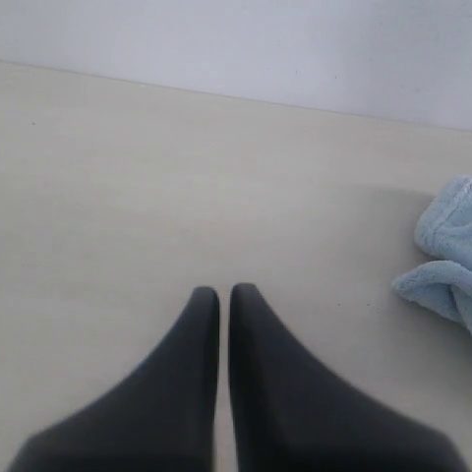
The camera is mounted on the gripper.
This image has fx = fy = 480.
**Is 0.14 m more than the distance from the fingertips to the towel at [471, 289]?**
No

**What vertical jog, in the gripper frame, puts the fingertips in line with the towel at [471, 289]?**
0.090 m down

